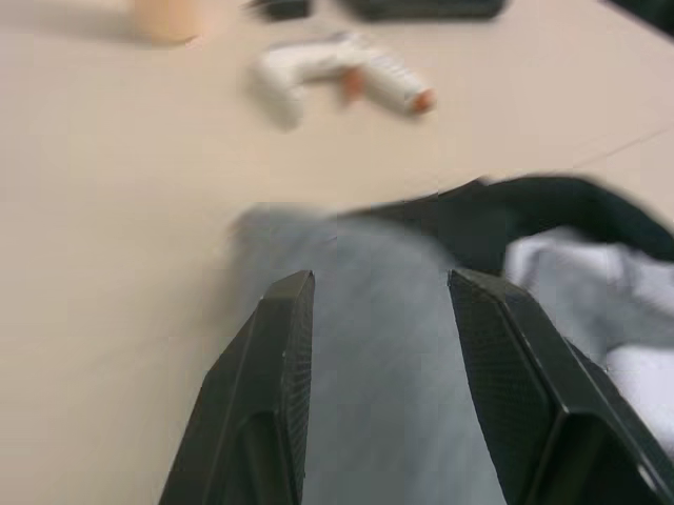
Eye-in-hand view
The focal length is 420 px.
How far is the surface at (663, 389) from me, looking through this camera?
Around 17.9 centimeters.
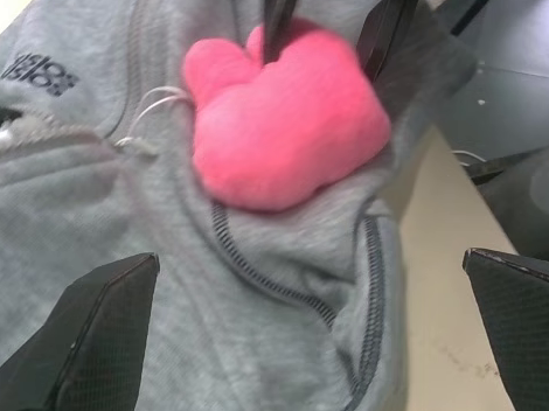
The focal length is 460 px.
How far is the surface at (486, 260) from me, looking through this camera?
Around 9.2 centimeters.
